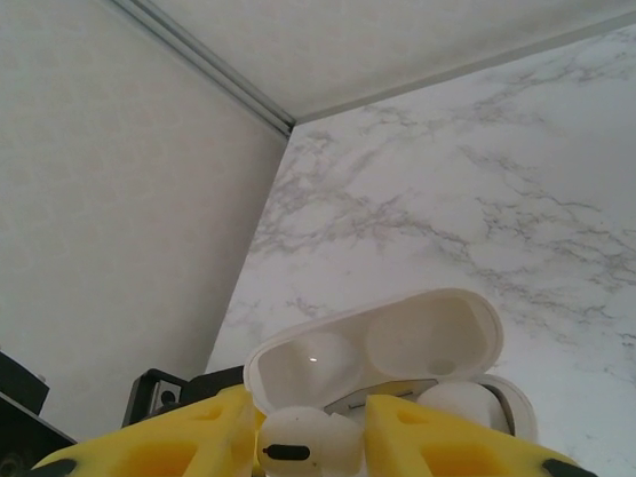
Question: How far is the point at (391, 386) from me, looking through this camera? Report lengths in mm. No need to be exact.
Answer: About 102 millimetres

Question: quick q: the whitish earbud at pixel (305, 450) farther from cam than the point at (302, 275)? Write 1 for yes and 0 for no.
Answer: 0

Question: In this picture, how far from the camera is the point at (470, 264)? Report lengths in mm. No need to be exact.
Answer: About 460 millimetres

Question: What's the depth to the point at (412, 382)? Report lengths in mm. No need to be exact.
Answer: About 100 millimetres

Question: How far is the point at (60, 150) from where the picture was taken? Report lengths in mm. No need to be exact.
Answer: About 612 millimetres

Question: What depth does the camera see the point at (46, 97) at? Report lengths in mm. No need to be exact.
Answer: About 603 millimetres

